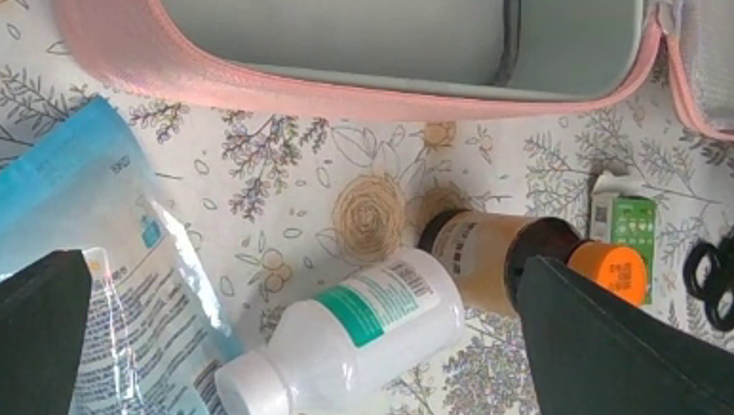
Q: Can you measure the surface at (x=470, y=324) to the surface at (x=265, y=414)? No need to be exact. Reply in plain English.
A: The surface at (x=470, y=324) and the surface at (x=265, y=414) are 13 centimeters apart.
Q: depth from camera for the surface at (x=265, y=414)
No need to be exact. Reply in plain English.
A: The camera is separated from the surface at (x=265, y=414) by 30 centimeters.
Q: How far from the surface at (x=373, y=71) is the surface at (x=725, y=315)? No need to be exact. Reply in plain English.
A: The straight-line distance between the surface at (x=725, y=315) and the surface at (x=373, y=71) is 30 centimeters.
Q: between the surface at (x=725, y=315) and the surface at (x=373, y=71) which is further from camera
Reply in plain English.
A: Of the surface at (x=725, y=315) and the surface at (x=373, y=71), the one sitting further away is the surface at (x=725, y=315).
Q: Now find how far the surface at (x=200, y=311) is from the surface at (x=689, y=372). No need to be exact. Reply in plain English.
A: The direct distance between the surface at (x=689, y=372) and the surface at (x=200, y=311) works out to 25 centimeters.
